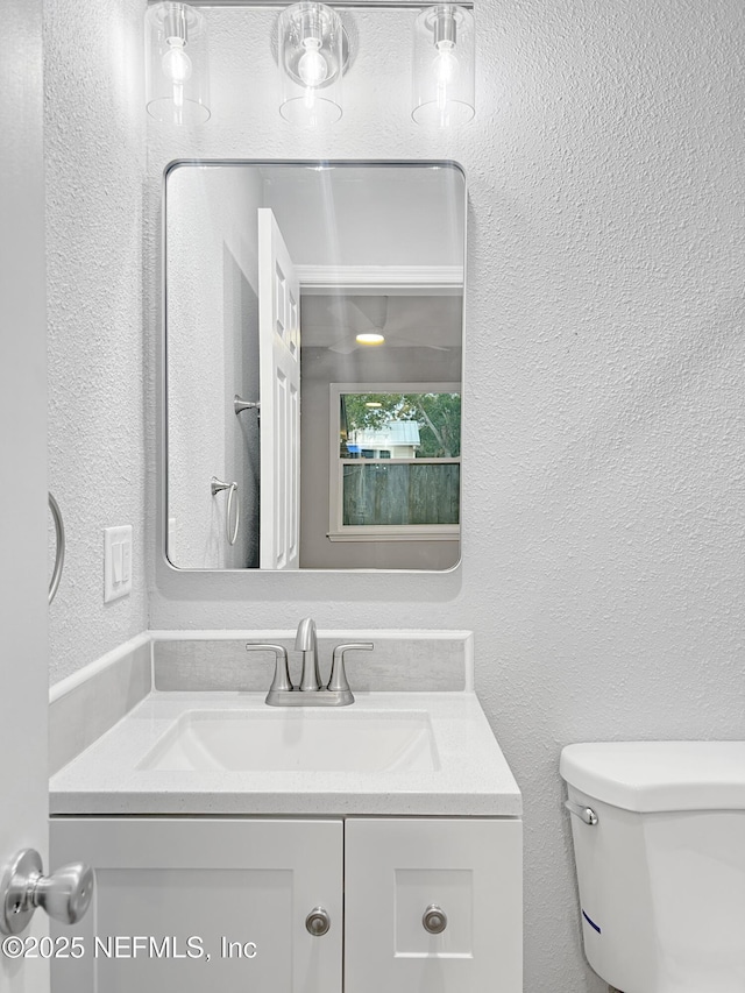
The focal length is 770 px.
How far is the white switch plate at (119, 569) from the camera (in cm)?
132.6
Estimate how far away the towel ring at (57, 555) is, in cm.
90.8
